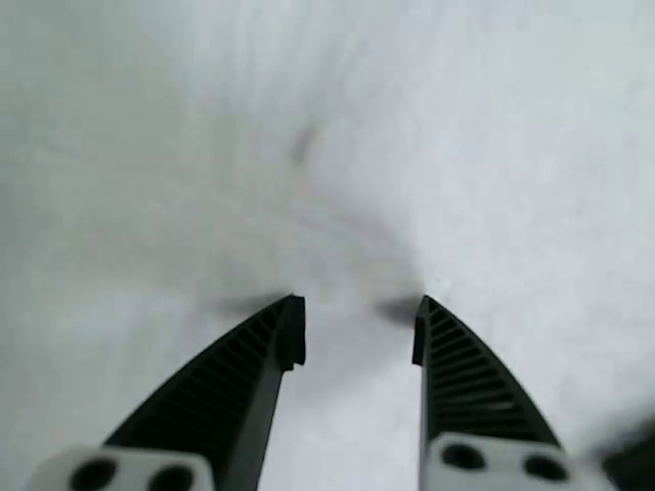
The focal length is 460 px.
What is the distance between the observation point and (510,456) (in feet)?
0.236

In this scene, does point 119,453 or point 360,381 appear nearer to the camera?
point 119,453

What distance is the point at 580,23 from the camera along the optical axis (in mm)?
103

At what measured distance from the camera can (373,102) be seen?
0.107 meters

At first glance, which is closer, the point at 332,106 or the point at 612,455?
the point at 332,106

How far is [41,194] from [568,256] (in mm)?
131

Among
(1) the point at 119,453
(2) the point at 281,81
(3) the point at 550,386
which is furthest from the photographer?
(3) the point at 550,386

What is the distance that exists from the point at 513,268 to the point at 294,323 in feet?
0.187

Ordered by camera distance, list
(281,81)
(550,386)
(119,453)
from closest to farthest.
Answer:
(119,453) < (281,81) < (550,386)

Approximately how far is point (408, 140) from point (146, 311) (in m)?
0.079

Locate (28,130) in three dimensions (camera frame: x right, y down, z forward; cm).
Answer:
(-7.0, -2.7, 10.9)

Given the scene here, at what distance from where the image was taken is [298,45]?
0.104m

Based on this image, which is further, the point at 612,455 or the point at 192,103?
the point at 612,455

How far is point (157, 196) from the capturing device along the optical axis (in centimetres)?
11.3

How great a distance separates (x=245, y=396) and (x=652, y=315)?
10.6 cm

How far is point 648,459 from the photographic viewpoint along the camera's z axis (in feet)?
0.405

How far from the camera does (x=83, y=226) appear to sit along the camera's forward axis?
0.115 meters

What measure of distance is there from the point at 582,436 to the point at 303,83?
0.122 m

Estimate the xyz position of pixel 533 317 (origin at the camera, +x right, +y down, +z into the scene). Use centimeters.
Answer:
(5.4, 1.9, 12.1)

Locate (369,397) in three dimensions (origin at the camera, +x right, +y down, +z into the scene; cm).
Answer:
(1.2, 4.2, 12.7)

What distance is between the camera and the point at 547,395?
12.7cm

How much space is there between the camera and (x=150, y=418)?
0.281 ft
